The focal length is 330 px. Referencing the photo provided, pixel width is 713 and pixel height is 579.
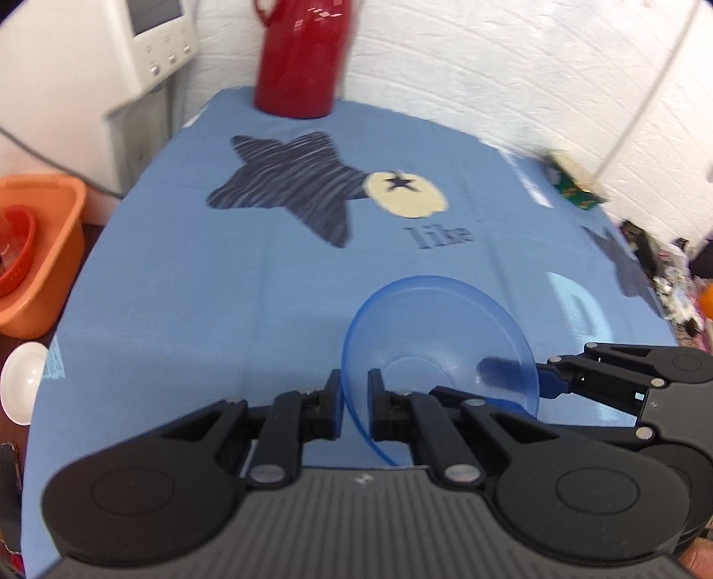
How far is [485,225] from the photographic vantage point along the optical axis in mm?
402

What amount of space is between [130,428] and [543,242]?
20.22 inches

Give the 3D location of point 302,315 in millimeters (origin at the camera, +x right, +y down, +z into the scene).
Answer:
(-50, 15, 252)

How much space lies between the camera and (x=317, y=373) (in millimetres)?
228

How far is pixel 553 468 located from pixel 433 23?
2.081 feet

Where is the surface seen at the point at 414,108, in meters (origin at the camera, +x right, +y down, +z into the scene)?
(0.090, -0.362, 0.568)

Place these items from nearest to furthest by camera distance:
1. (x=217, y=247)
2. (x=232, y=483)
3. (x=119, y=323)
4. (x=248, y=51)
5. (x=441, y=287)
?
(x=232, y=483) → (x=441, y=287) → (x=119, y=323) → (x=217, y=247) → (x=248, y=51)

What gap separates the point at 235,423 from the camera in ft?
0.263

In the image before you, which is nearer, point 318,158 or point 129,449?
point 129,449

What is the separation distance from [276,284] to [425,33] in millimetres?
515

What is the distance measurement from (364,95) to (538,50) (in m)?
0.361

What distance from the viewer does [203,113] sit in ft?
1.323

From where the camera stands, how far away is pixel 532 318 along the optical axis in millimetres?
325

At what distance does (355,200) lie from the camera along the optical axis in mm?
356

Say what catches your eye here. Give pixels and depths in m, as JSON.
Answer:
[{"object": "translucent blue bowl", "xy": [439, 343], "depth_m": 0.188}, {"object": "red jug", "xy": [301, 58], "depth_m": 0.384}, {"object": "blue-clothed worktop", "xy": [178, 276], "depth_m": 0.239}]

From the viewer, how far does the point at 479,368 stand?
0.603 feet

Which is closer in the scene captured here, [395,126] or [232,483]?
[232,483]

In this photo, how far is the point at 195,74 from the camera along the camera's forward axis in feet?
1.492
